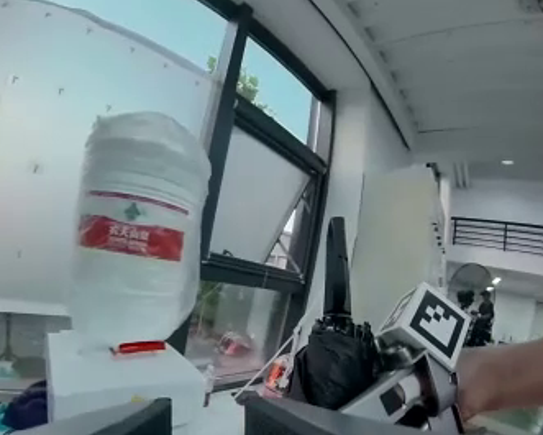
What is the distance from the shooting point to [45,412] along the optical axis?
1.283 ft

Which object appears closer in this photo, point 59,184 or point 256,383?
point 59,184

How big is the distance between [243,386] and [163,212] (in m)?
1.194

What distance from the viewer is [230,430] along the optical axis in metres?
0.776

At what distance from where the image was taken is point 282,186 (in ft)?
5.516

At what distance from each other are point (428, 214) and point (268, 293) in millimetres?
1055

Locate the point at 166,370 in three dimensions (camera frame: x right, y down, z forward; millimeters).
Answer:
(-183, 273, 359)

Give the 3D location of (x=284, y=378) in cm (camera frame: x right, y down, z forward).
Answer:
(11.0, 88.0, 120.2)

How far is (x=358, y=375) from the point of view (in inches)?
7.65

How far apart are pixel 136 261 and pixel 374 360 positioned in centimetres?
37.5

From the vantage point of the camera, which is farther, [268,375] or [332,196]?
[332,196]

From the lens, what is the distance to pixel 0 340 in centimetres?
48.4

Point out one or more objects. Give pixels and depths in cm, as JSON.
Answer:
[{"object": "umbrella", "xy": [338, 353], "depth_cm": 20.3}]

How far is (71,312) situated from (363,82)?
7.603 ft

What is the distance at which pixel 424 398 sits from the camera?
0.177 meters

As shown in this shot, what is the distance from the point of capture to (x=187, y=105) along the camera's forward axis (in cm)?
114.0

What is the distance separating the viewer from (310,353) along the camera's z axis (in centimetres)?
21.3
